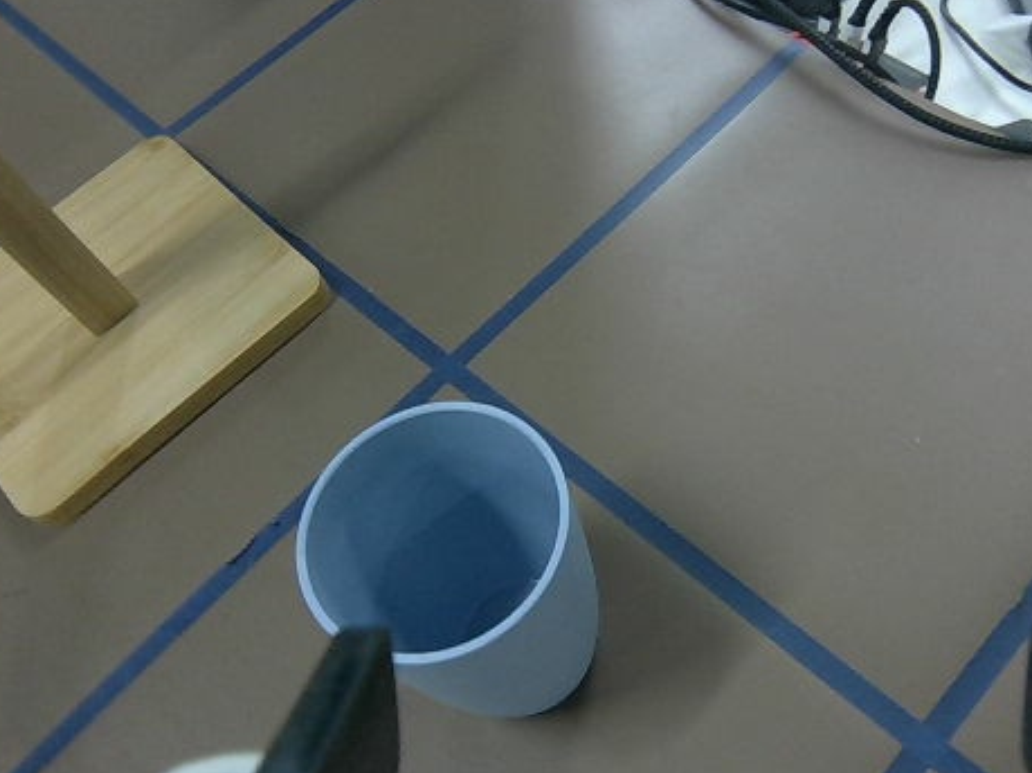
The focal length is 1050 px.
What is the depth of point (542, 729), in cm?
36.0
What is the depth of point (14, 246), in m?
0.419
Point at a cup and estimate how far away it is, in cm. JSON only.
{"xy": [441, 535], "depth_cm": 35.9}
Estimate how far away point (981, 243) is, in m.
0.429
